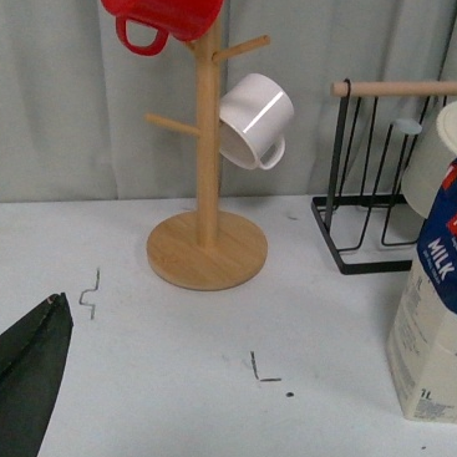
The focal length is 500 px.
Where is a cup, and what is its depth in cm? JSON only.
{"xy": [258, 111], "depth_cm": 46.0}
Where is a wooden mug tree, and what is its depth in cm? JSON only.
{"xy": [208, 248], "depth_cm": 51.1}
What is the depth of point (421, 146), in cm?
45.7
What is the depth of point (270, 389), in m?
0.382
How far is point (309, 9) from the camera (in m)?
0.475
